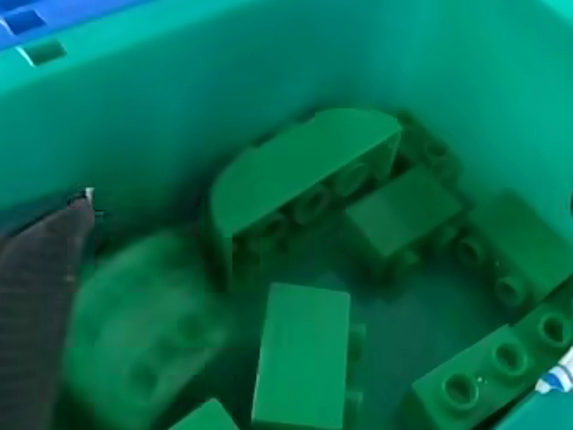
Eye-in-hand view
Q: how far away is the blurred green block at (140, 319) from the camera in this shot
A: 16.6 centimetres
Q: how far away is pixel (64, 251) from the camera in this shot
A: 8.9 centimetres
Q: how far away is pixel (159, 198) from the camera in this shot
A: 18.6 centimetres
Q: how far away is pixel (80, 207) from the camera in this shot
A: 9.5 centimetres
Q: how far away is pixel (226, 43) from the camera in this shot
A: 16.0 centimetres
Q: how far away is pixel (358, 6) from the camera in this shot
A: 18.1 centimetres
